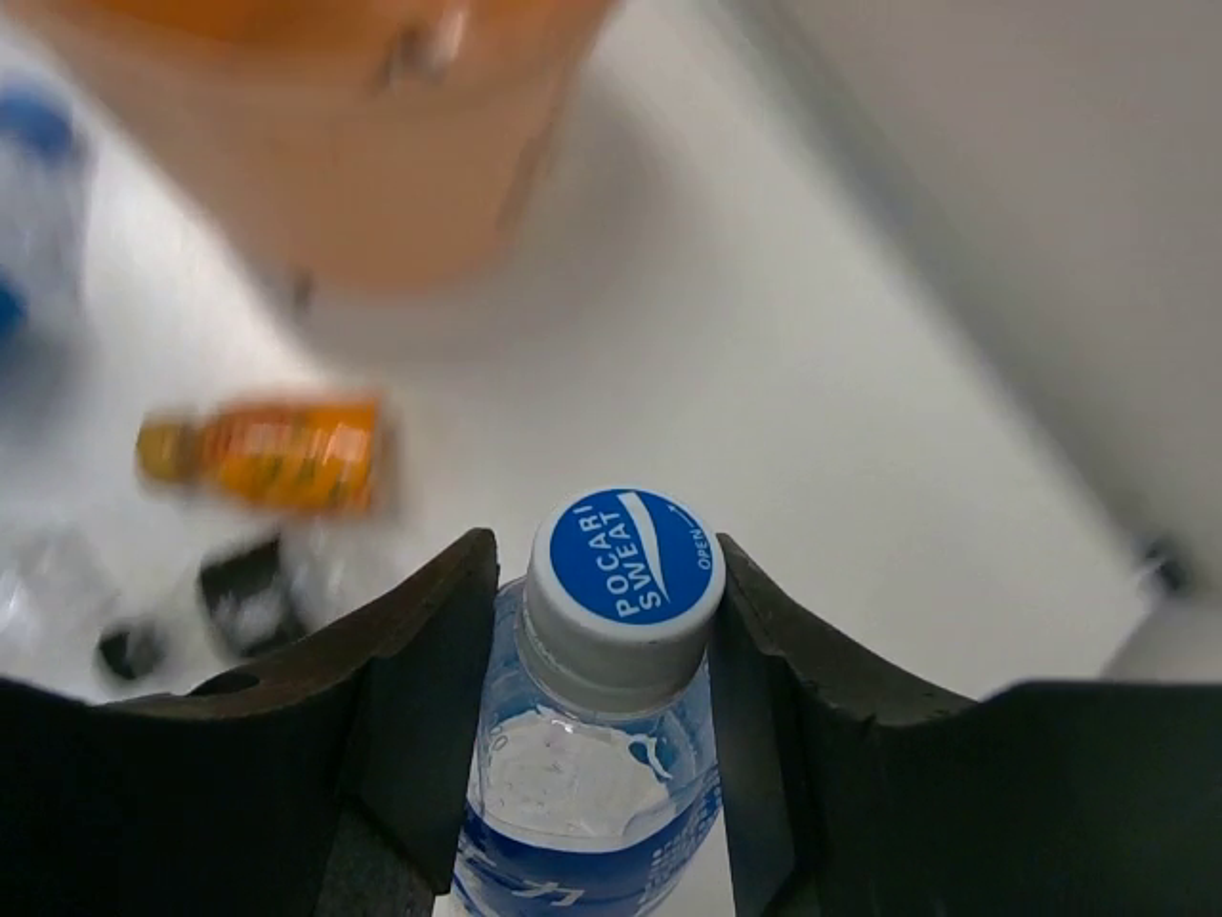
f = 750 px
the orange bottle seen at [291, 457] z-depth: 37 centimeters
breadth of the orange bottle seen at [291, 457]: 5 centimeters
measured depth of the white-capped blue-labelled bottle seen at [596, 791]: 13 centimeters
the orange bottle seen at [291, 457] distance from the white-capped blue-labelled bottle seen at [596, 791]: 29 centimeters
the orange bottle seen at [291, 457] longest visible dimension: 12 centimeters
